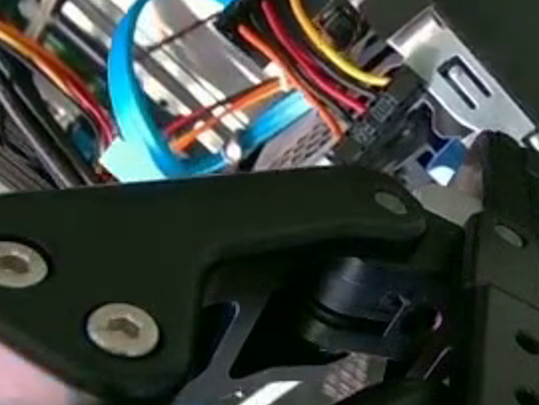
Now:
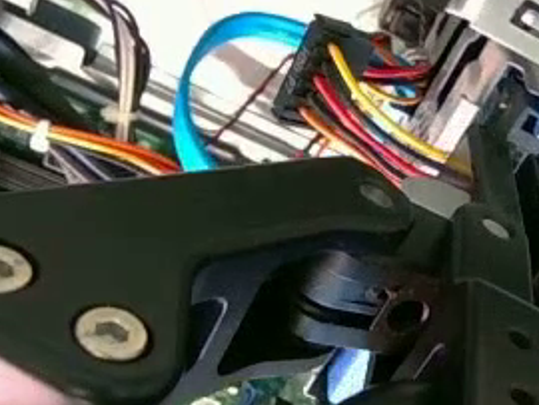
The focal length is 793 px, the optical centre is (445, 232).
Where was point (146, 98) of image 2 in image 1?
[68, 6]
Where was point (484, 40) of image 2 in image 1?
[408, 71]
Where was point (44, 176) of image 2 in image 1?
out of view
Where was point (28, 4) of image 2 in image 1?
out of view
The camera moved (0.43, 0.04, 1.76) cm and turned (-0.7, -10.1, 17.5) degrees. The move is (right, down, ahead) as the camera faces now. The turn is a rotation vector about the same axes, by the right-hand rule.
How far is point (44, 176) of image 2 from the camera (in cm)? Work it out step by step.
In image 1: out of view, so can't triangulate
Depth by eye: about 32.2 cm
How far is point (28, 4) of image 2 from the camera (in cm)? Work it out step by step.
In image 1: out of view, so can't triangulate
Depth by eye: about 24.6 cm
